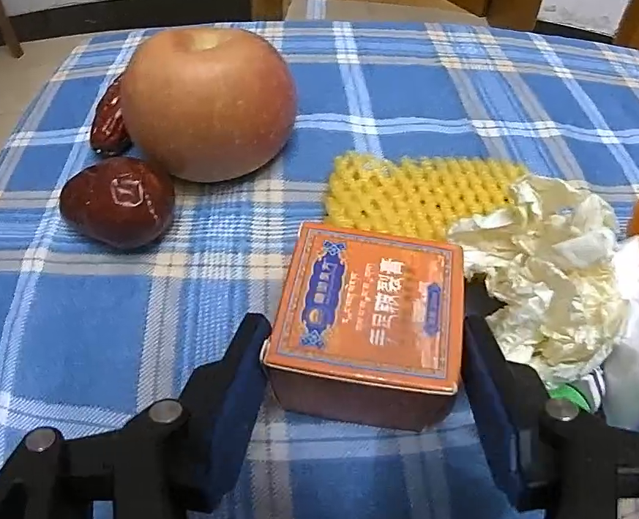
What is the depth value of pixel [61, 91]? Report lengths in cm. approximately 24.3 cm
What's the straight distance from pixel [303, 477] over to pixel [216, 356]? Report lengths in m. approximately 0.050 m
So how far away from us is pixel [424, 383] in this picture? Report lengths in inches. approximately 4.0 in
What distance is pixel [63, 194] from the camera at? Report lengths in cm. approximately 16.8 cm
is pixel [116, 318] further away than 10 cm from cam yes
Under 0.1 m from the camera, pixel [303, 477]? no
